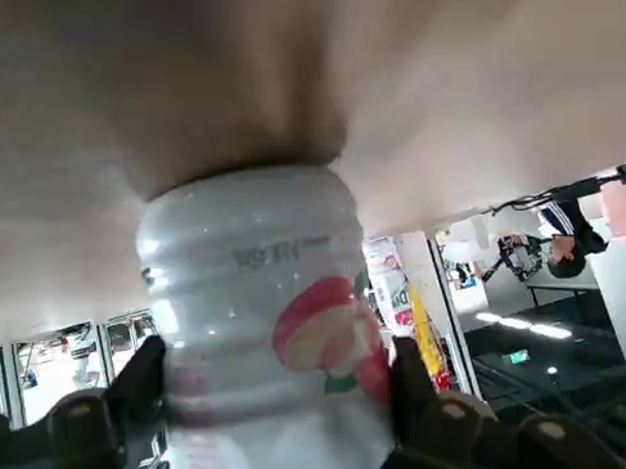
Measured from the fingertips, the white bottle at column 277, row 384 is 4.1 centimeters away.
